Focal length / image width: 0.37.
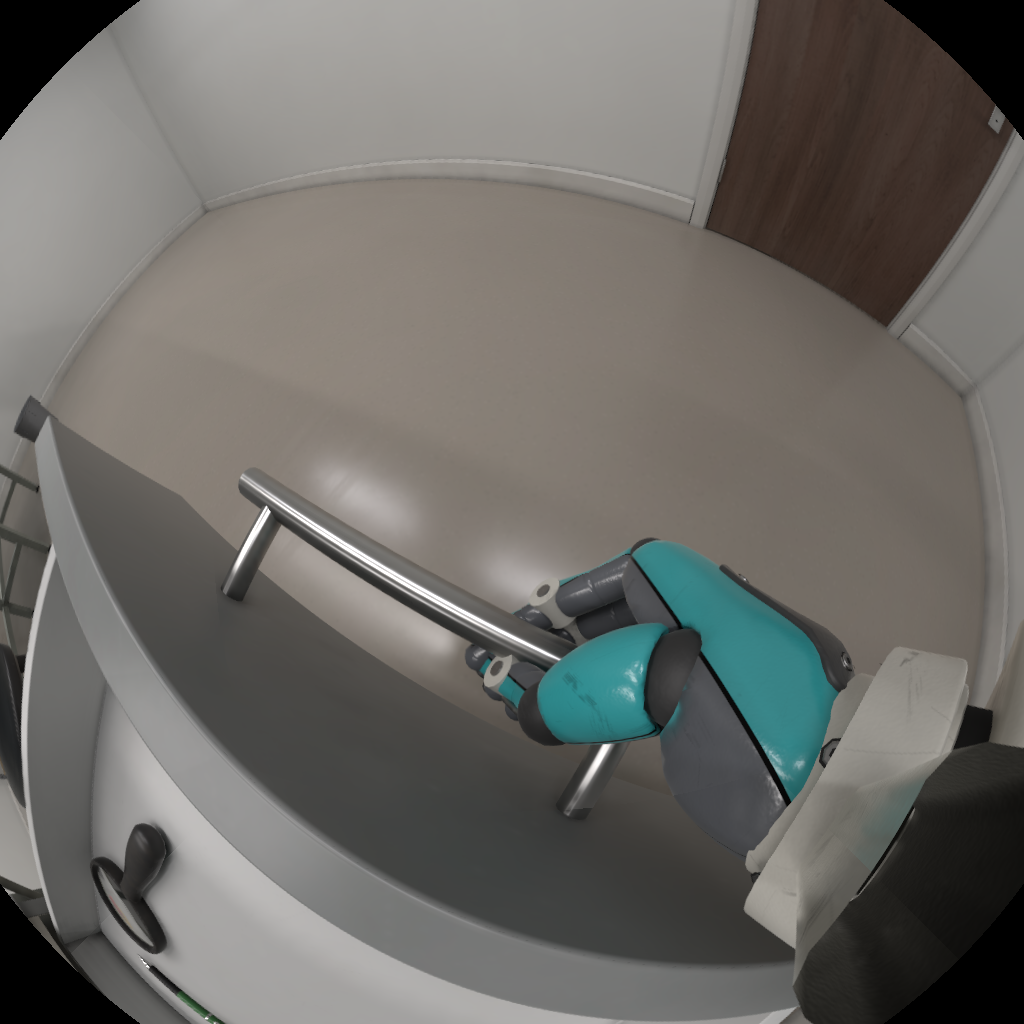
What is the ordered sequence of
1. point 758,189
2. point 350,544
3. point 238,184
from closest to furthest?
1. point 350,544
2. point 758,189
3. point 238,184

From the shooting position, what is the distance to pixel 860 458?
64.5 centimetres

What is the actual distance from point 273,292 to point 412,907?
4.846ft

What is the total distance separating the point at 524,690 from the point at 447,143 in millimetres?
1790

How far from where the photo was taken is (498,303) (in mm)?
837

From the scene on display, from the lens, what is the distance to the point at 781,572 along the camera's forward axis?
58.4 centimetres

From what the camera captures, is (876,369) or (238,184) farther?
(238,184)

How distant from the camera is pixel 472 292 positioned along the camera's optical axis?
85.9 centimetres

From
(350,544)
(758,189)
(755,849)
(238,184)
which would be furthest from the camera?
(238,184)

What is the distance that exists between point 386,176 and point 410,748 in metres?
2.056

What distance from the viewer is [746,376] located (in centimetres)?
73.0

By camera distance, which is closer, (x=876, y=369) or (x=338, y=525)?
(x=338, y=525)

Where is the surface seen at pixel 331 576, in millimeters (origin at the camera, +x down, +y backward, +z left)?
(118, -639, 331)

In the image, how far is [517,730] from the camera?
53.6cm

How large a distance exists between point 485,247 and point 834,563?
1.202 m

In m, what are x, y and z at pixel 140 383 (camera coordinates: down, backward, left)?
(-0.510, -0.935, 1.474)

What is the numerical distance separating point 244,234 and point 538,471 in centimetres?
205.9

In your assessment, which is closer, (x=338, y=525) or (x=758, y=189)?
(x=338, y=525)

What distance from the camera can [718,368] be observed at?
0.739 m

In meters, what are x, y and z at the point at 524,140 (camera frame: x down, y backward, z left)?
(-1.340, -0.910, -0.045)

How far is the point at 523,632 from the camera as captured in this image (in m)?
0.093

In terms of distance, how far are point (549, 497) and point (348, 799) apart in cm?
62.6

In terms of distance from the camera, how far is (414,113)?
2.879 ft
